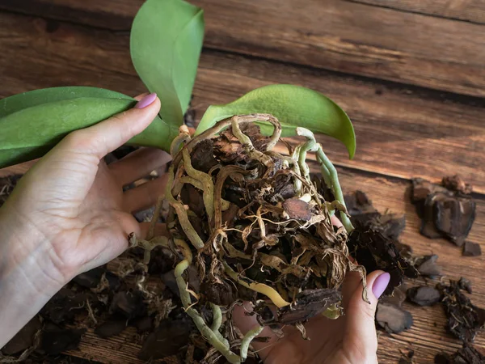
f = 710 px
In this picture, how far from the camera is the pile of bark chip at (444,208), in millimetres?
Approx. 471 mm
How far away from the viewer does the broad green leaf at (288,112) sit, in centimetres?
Approx. 41.4 cm
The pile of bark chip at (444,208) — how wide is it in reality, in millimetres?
Approx. 42 mm
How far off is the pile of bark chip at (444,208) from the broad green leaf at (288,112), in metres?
Approx. 0.134 m
